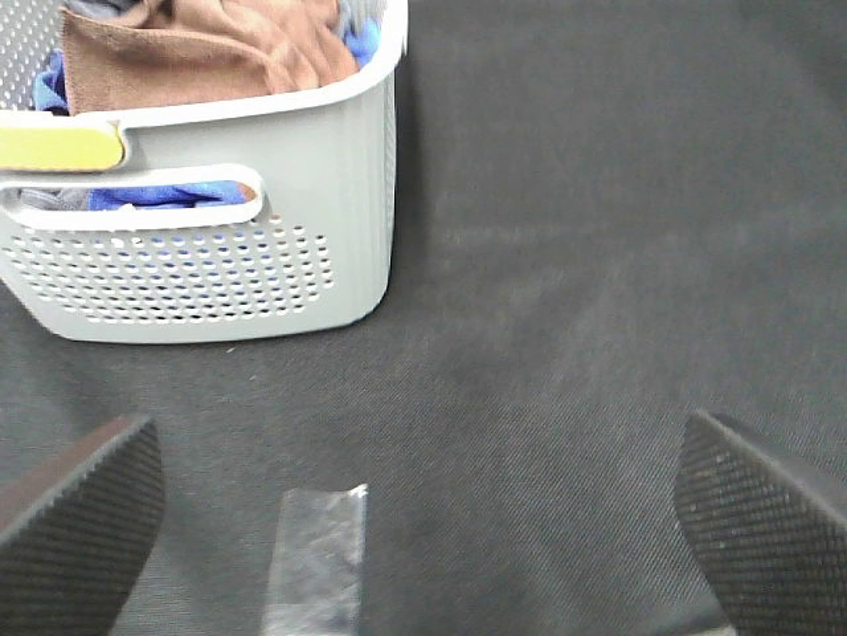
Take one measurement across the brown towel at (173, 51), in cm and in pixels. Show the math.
Physical size ≈ 19.2 cm
Endpoints: (65, 61), (338, 36)
Size in the image = √((338 - 65)² + (61 - 36)²) = 274 px
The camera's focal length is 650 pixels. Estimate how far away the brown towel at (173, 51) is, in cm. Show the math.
Depth = focal length · physical size / size in the image = 650 · 19.2 / 274 = 45.5 cm
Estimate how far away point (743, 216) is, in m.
0.49
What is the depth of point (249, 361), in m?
0.42
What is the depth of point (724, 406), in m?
0.40
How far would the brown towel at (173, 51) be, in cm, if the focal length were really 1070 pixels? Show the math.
Depth = focal length · physical size / size in the image = 1070 · 19.2 / 274 = 75.0 cm
